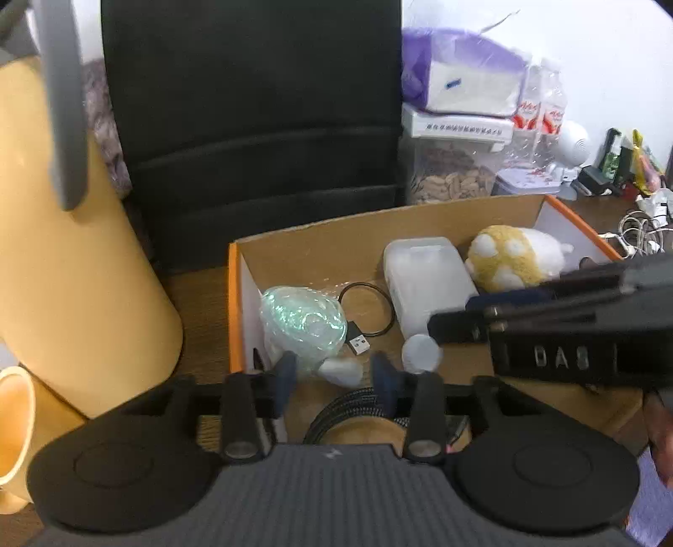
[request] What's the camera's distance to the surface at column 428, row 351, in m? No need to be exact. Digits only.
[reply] 0.21
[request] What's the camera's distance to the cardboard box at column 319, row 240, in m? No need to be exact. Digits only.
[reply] 0.24
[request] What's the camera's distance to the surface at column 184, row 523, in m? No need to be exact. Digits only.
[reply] 0.03
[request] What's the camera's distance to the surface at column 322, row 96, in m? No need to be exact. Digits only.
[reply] 0.22
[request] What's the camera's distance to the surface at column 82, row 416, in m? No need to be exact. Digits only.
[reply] 0.16
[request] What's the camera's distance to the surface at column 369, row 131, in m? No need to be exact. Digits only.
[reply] 0.25
